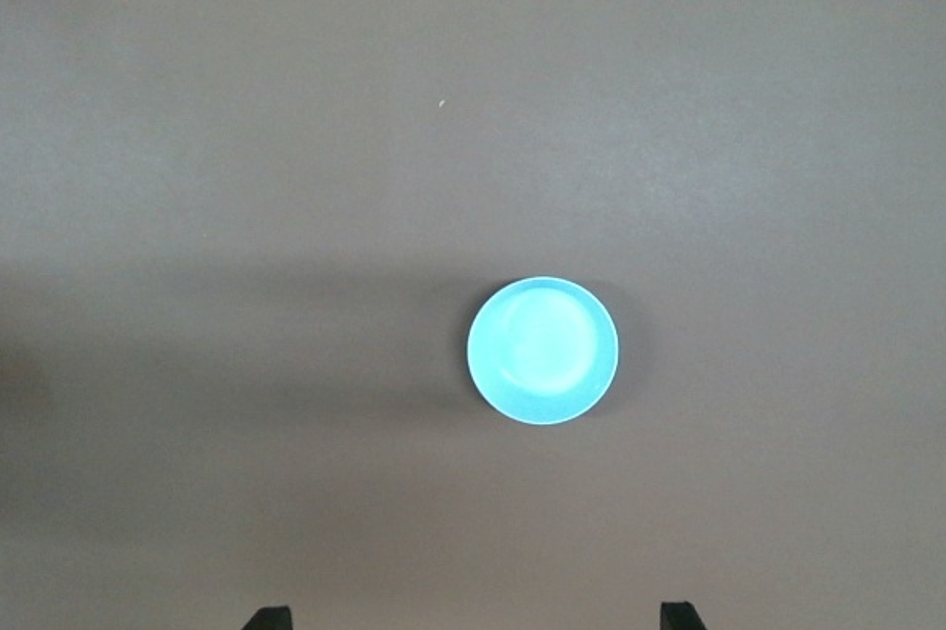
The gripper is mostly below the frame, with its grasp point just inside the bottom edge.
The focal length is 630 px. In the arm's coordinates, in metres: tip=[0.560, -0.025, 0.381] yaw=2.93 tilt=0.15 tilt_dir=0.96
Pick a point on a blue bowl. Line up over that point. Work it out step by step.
Blue bowl: pixel (541, 338)
Where the gripper would land: (527, 345)
Gap right in the image ≈ 0.012 m
Gap up in the image ≈ 0.006 m
Image right, in the arm's axes = (cos(yaw), sin(yaw)) = (cos(2.93), sin(2.93)) = (-0.978, 0.210)
Image up, in the arm's axes = (-sin(yaw), cos(yaw)) = (-0.210, -0.978)
Move = gap right · image right + gap up · image up = 0.012 · (-0.978, 0.210) + 0.006 · (-0.210, -0.978) = (-0.013, -0.003) m
Goal = tip + move = (0.560, -0.025) + (-0.013, -0.003) = (0.547, -0.028) m
Distance to move = √((-0.013)² + (-0.003)²) = 0.013 m
Lined up before the move (within 0.02 m)? 0.013 < 0.02, so yes
